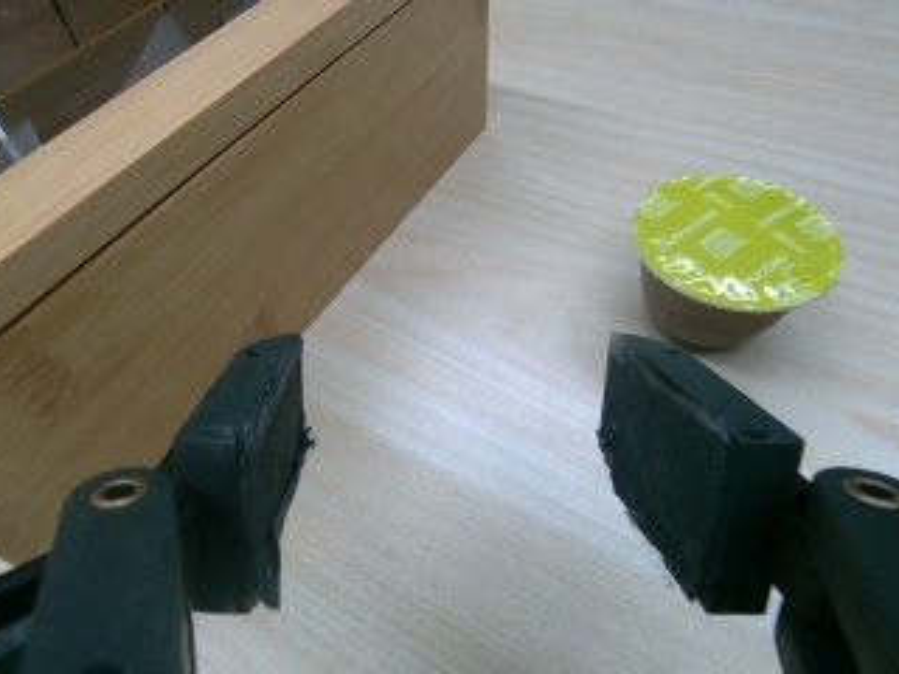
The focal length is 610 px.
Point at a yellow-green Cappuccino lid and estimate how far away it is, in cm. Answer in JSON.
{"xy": [737, 245], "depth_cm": 16.1}
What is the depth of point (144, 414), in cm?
15.5
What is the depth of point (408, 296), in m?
0.210
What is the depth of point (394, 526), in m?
0.160
